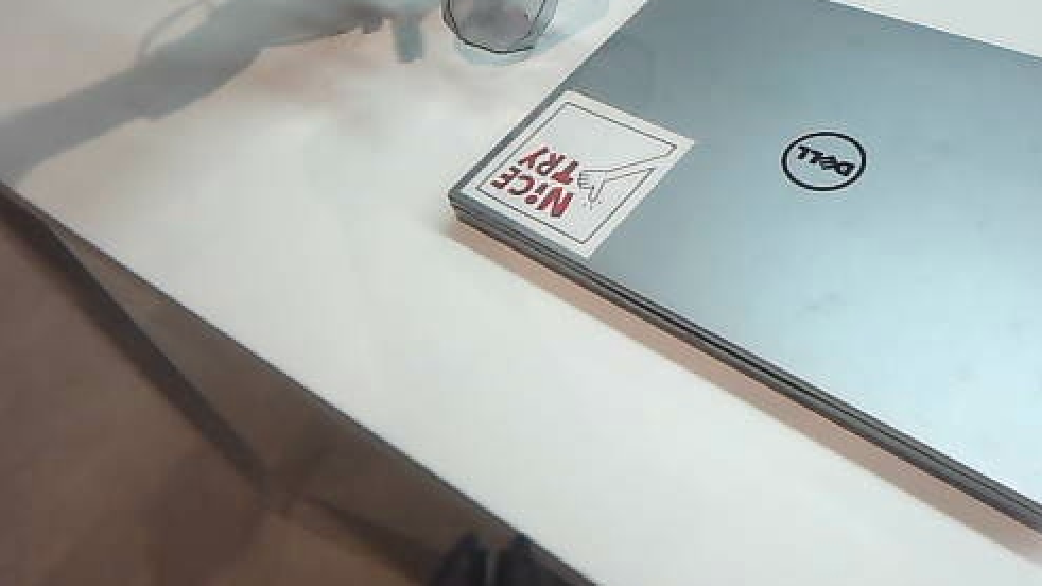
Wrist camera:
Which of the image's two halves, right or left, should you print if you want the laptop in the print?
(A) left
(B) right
B
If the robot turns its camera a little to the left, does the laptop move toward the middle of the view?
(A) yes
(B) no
B
